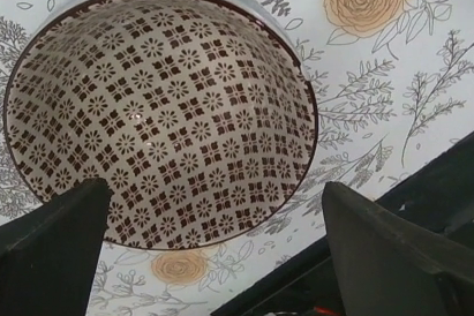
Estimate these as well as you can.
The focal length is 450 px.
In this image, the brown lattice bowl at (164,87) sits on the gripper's left.
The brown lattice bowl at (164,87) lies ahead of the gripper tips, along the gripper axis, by 7.2 centimeters.
